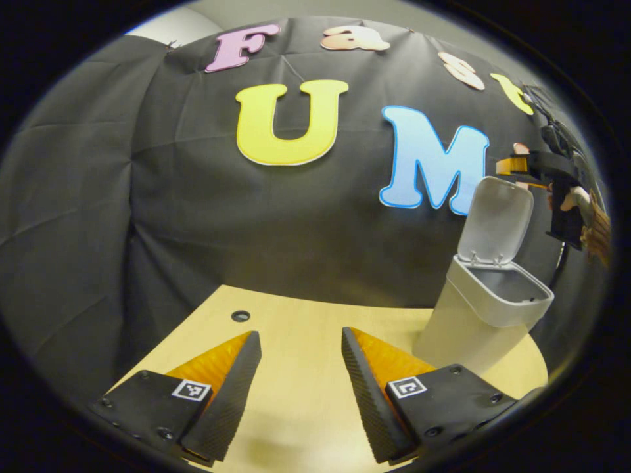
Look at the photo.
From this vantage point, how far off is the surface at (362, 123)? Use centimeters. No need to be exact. 52 cm or so.
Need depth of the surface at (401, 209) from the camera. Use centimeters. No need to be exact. I'd estimate 56 cm.
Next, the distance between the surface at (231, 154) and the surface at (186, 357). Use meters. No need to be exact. About 0.67 m.
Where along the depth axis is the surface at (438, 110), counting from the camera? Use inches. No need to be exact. Around 19 in.
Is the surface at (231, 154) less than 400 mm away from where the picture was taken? nope
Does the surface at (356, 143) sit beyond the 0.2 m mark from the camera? yep
